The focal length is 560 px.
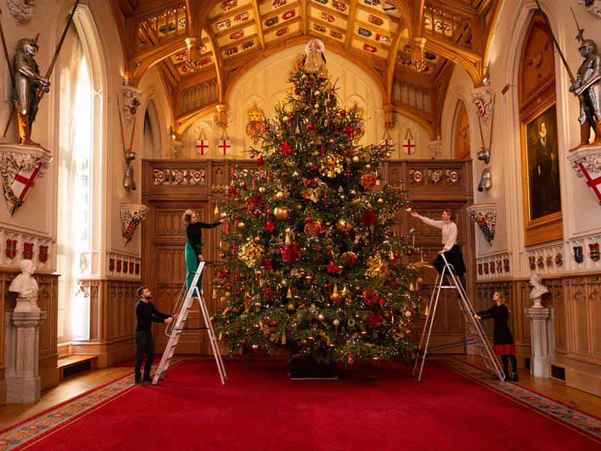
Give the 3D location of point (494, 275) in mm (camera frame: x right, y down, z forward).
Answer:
(3934, 1013, 11210)

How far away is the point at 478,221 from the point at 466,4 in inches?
181

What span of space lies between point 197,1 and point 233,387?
837 cm

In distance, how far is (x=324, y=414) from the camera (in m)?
6.01

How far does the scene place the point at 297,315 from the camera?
778 centimetres

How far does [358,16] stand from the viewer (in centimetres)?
1429

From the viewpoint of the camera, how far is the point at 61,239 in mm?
10066

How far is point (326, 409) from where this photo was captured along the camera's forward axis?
20.4 feet

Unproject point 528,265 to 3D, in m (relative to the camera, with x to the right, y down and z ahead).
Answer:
(4.08, 0.71, 9.89)

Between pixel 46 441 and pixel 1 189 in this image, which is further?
pixel 1 189

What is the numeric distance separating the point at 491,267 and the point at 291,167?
5352 millimetres

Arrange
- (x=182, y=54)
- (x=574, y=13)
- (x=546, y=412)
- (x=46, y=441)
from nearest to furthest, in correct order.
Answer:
(x=46, y=441) → (x=546, y=412) → (x=574, y=13) → (x=182, y=54)

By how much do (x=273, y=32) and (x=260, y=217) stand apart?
898cm

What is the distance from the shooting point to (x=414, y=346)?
27.5 feet

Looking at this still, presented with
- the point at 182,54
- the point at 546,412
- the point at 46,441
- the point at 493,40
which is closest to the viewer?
the point at 46,441

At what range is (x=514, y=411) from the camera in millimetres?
6070

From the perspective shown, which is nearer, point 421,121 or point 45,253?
point 45,253

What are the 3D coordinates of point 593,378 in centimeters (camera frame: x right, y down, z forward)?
(376, 196, 708)

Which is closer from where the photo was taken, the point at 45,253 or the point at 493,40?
the point at 45,253

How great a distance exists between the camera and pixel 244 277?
29.4ft

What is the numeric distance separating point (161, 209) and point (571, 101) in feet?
29.0

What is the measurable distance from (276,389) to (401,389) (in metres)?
1.70

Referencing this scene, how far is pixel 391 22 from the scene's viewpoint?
13835 millimetres
